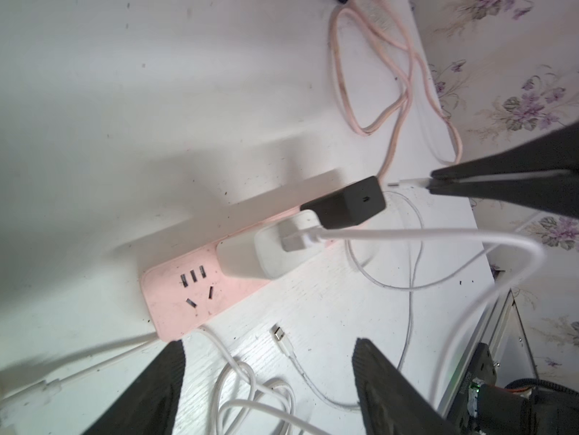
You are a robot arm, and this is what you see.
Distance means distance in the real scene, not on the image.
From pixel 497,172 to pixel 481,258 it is 0.50 m.
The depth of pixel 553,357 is 0.61 m.
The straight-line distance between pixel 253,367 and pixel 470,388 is 0.39 m.
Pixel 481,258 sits 0.53 m from the camera.
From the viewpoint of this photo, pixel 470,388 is 0.40 m away.
